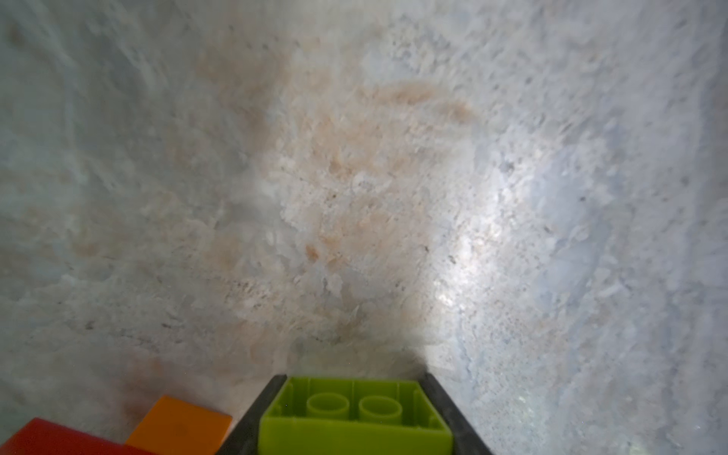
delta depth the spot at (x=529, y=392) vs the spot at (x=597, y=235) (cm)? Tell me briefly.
Just about 2 cm.

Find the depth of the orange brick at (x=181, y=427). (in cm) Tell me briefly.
10 cm.

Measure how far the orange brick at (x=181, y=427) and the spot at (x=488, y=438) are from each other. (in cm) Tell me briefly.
About 12 cm.

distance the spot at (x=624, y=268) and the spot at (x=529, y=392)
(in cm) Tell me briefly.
Approximately 5 cm.

